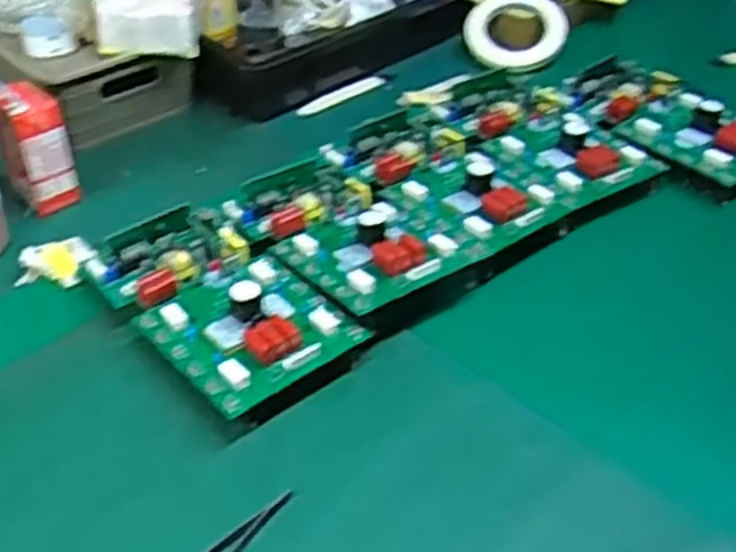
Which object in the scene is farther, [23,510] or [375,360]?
[375,360]

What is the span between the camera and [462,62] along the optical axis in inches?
41.73

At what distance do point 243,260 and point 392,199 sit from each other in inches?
6.12

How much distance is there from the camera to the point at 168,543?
57.4 centimetres

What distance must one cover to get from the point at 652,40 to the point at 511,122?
327 mm

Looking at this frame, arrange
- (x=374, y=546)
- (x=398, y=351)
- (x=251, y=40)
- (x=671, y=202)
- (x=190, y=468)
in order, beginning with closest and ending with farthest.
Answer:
1. (x=374, y=546)
2. (x=190, y=468)
3. (x=398, y=351)
4. (x=671, y=202)
5. (x=251, y=40)

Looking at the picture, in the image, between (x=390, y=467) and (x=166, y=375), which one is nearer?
(x=390, y=467)

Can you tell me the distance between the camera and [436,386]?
2.026 feet

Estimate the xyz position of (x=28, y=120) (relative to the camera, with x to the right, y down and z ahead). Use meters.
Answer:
(-0.295, -0.135, 0.783)

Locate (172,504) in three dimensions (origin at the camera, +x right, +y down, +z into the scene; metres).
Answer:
(-0.127, 0.149, 0.594)

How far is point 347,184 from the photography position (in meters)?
0.799

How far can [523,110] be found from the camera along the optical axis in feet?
2.966

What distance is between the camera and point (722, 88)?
1046 mm

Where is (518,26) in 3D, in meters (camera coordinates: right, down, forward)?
(0.175, -0.291, 1.051)

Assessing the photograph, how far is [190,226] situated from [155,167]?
0.661ft

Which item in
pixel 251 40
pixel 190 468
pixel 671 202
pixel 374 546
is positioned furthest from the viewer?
pixel 251 40

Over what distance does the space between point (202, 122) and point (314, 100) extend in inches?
4.93

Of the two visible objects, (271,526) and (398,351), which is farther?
(398,351)

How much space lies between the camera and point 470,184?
79.7 cm

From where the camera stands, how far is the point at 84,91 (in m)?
0.886

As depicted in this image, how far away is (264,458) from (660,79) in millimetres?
591

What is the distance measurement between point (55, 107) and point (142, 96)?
0.492ft

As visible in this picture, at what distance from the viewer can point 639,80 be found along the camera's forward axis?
0.932 meters
